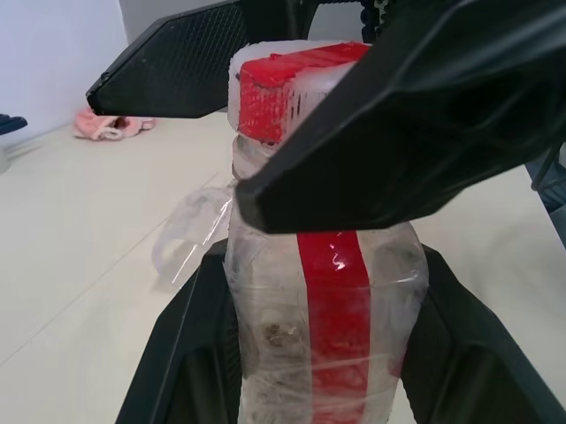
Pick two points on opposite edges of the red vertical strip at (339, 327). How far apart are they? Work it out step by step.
Real size ~ 1.1 cm
Edge pixels: (309, 330), (369, 325)
Size in the image = sqrt((369 - 309)**2 + (330 - 325)**2) = 60 px
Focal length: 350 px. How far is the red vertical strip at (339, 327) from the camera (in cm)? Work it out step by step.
Depth = focal length * real size / size in the image = 350 * 1.1 / 60 = 6.4 cm
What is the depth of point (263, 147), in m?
0.063
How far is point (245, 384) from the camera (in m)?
0.074
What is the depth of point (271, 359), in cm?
6.9
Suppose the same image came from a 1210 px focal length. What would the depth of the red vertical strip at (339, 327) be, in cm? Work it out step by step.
Depth = focal length * real size / size in the image = 1210 * 1.1 / 60 = 22.2 cm
